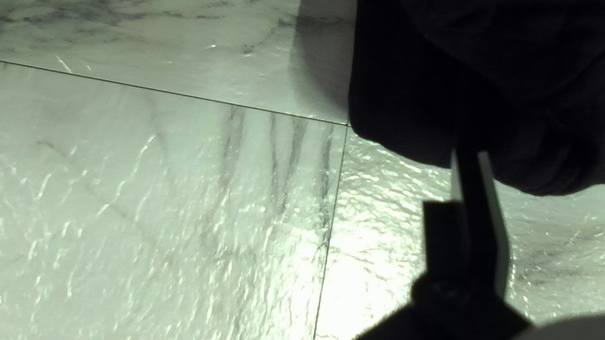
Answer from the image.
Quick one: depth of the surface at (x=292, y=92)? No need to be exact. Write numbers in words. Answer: ten inches
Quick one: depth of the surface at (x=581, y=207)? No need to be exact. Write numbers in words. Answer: twelve inches
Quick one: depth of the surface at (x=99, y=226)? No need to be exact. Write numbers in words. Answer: nine inches
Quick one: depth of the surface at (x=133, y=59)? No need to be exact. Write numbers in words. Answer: nine inches
